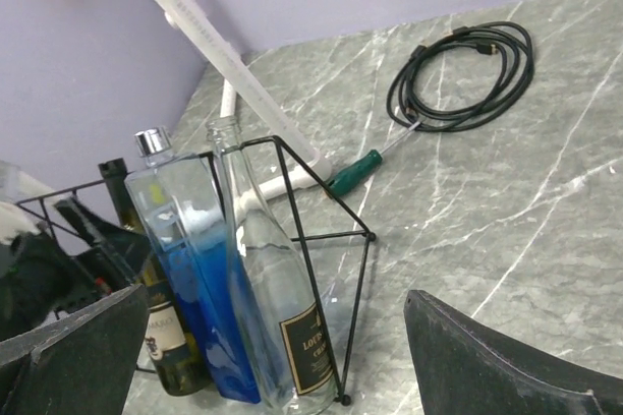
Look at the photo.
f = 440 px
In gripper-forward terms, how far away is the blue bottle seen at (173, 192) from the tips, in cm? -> Roughly 23.2 cm.
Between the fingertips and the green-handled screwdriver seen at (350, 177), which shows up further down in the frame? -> In the frame, the fingertips appear further down.
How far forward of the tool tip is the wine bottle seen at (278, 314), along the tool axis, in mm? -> Around 132 mm forward.
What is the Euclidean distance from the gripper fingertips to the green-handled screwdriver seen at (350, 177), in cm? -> About 44.9 cm.
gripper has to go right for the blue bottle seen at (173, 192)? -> no
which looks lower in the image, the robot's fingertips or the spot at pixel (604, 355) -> The spot at pixel (604, 355) is lower in the image.
